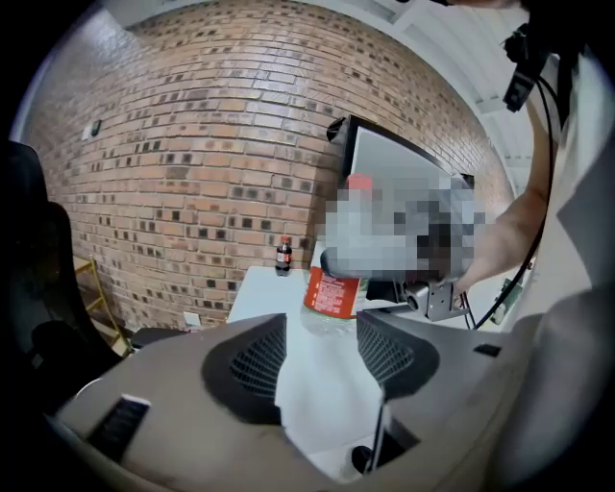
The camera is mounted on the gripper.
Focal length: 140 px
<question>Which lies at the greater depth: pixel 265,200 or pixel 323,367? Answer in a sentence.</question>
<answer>Pixel 265,200 is more distant.</answer>
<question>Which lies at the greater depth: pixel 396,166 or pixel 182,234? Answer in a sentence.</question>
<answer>Pixel 182,234 is more distant.</answer>
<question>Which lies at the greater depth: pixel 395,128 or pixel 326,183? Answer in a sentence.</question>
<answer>Pixel 395,128 is more distant.</answer>
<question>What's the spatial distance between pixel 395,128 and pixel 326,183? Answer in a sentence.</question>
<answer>It's about 61.1 cm.</answer>
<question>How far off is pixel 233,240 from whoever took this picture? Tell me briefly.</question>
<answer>Around 55.3 cm.</answer>
